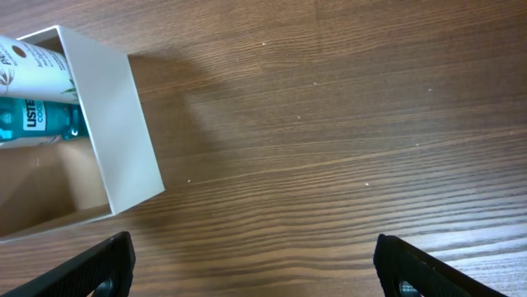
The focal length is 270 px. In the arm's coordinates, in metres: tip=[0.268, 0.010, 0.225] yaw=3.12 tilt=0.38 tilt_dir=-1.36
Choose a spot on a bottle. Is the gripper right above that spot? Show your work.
Bottle: at (35, 77)
Where the gripper would land: (279, 163)
Offset right in the image ≈ -0.207 m
Offset up in the image ≈ 0.084 m
Image right, in the arm's axes = (cos(yaw), sin(yaw)) = (cos(3.12), sin(3.12)) = (-1.000, 0.022)
Image up, in the arm's axes = (-sin(yaw), cos(yaw)) = (-0.022, -1.000)
Move = offset right × image right + offset up × image up = -0.207 × (-1.000, 0.022) + 0.084 × (-0.022, -1.000) = (0.205, -0.089) m
Target = tip + move = (0.268, 0.010) + (0.205, -0.089) = (0.473, -0.079) m
Distance to move = √(0.205² + (-0.089)²) = 0.223 m
Lined up (within 0.02 m)? 0.223 ≥ 0.02, so no
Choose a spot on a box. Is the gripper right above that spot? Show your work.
Box: at (74, 181)
Where the gripper would land: (279, 163)
Offset right in the image ≈ -0.281 m
Offset up in the image ≈ -0.032 m
Image right, in the arm's axes = (cos(yaw), sin(yaw)) = (cos(3.12), sin(3.12)) = (-1.000, 0.022)
Image up, in the arm's axes = (-sin(yaw), cos(yaw)) = (-0.022, -1.000)
Move = offset right × image right + offset up × image up = -0.281 × (-1.000, 0.022) + (-0.032) × (-0.022, -1.000) = (0.282, 0.026) m
Target = tip + move = (0.268, 0.010) + (0.282, 0.026) = (0.550, 0.036) m
Distance to move = √(0.282² + 0.026²) = 0.283 m
Lined up (within 0.02 m)? 0.283 ≥ 0.02, so no
